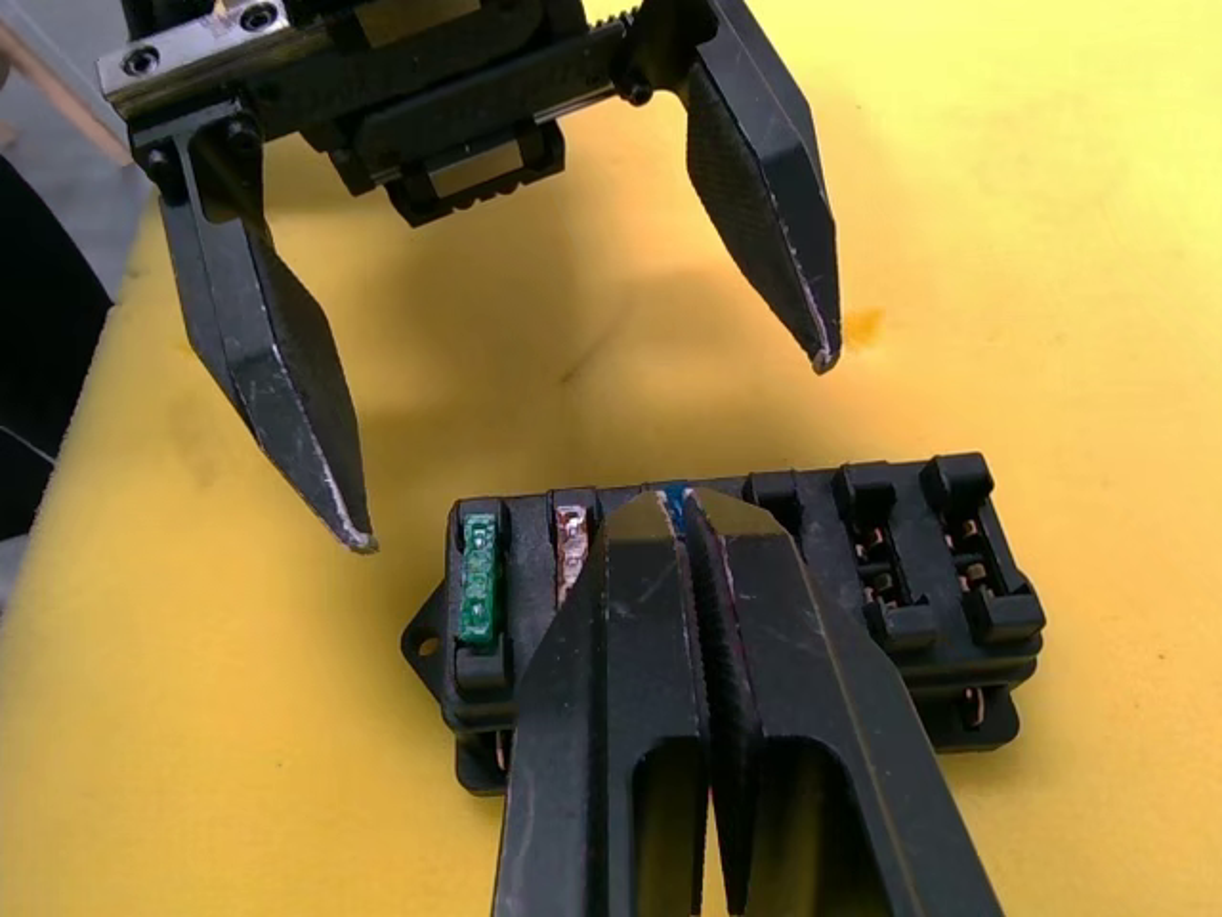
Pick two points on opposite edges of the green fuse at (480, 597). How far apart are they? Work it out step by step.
Real span: about 2.2 cm
Endpoints: (478, 646), (485, 514)
Apparent span = sqrt((485 - 478)^2 + (646 - 514)^2) = 132 px
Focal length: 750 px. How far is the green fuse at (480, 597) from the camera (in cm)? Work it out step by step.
Depth = focal length * real span / apparent span = 750 * 2.2 / 132 = 12.5 cm
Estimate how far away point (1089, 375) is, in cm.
16.6
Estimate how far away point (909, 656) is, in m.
0.114
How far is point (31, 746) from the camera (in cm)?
13.7
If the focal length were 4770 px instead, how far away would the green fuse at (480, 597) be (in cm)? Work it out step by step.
Depth = focal length * real span / apparent span = 4770 * 2.2 / 132 = 79.5 cm
